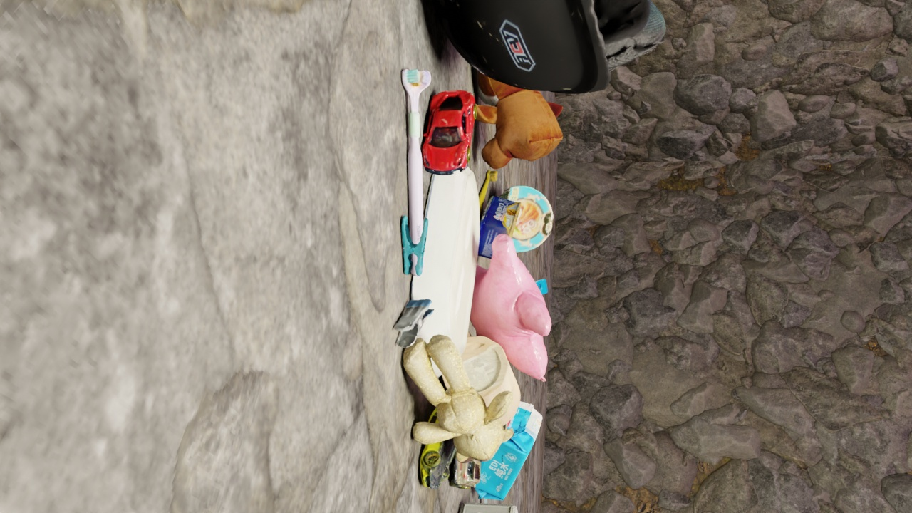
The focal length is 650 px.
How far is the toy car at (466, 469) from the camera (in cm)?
83.9
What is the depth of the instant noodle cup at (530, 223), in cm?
114.1
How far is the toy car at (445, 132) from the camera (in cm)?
66.5
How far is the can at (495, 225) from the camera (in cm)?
97.7
